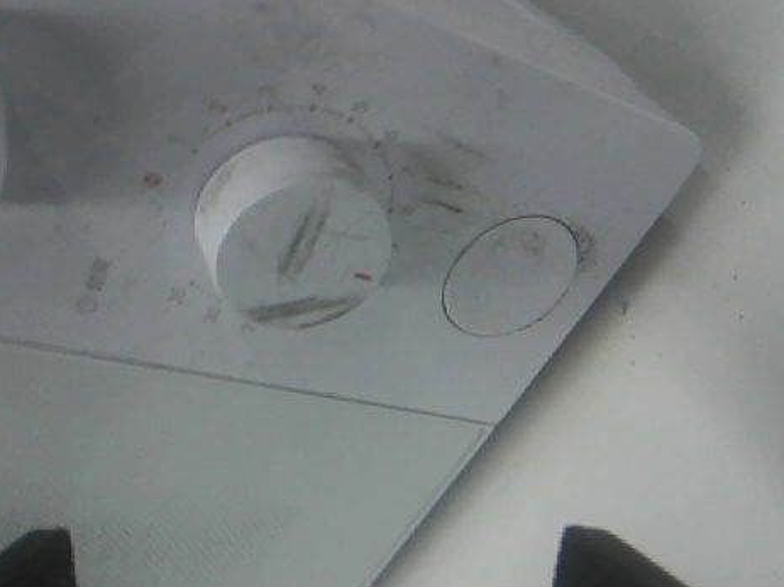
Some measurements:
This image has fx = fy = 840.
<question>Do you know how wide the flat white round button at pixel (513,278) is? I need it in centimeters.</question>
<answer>3.4 cm.</answer>
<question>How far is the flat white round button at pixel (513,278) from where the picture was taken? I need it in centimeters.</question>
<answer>20.4 cm.</answer>
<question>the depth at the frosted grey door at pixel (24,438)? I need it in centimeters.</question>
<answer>19.8 cm.</answer>
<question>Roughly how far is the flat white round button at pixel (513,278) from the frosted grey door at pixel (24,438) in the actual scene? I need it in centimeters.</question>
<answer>12.2 cm.</answer>
